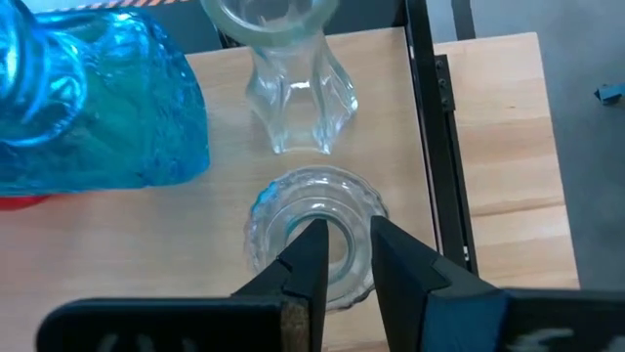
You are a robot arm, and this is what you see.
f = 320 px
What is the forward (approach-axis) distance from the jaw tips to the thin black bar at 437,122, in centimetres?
7.4 centimetres.
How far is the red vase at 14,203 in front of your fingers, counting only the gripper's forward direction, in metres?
0.069 metres.
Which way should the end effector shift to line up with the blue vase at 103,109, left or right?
Left.
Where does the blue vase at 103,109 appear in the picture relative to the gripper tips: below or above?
Above.
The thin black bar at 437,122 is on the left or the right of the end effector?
Right.
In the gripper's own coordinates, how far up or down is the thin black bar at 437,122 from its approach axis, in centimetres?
2.3 centimetres up.
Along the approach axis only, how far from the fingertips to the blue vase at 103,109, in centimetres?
1.0 centimetres.
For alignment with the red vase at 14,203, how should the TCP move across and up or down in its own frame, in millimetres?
188 millimetres left, 24 millimetres down.
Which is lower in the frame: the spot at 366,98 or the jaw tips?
The jaw tips.
